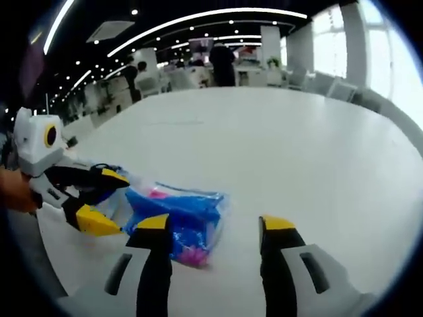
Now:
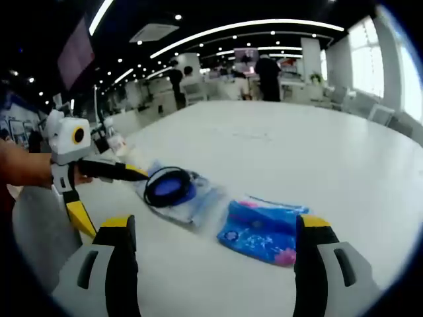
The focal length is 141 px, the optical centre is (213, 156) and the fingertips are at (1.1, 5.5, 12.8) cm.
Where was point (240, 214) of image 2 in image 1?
[142, 205]
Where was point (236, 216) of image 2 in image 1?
[139, 208]
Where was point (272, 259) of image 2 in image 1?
[176, 257]
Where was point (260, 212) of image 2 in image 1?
[161, 202]
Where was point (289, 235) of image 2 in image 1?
[194, 229]
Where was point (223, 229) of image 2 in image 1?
[128, 222]
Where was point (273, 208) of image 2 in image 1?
[183, 196]
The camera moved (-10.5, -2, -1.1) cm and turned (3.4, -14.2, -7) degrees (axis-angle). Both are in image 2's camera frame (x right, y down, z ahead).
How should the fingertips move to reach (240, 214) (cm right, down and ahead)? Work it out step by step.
In image 1: (142, 205)
Lens distortion: too large to triangulate
Depth by eye ≈ 18.8 cm
Right of the camera ≈ 3.8 cm
Down from the camera ≈ 8.5 cm
From the fingertips = (right, down, depth) − fingertips = (3.8, 8.5, 18.8) − (1.1, 5.5, 12.8) = (2.7, 3.0, 6.0) cm
Between the fingers? no
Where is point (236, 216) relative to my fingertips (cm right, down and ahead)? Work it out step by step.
In image 1: (139, 208)
Lens distortion: too large to triangulate
Depth by eye ≈ 19.2 cm
Right of the camera ≈ 3.3 cm
Down from the camera ≈ 8.9 cm
From the fingertips = (right, down, depth) − fingertips = (3.3, 8.9, 19.2) − (1.1, 5.5, 12.8) = (2.2, 3.4, 6.4) cm
Between the fingers? no
